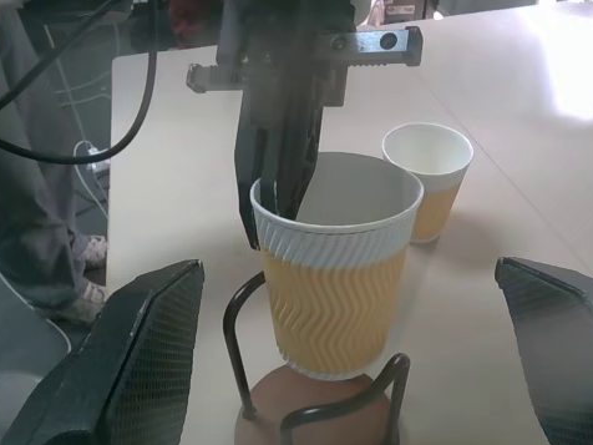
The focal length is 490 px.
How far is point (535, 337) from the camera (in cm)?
8.8
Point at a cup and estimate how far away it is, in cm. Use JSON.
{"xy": [333, 261], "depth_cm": 18.4}
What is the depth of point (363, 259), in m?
0.185
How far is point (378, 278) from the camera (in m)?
0.195
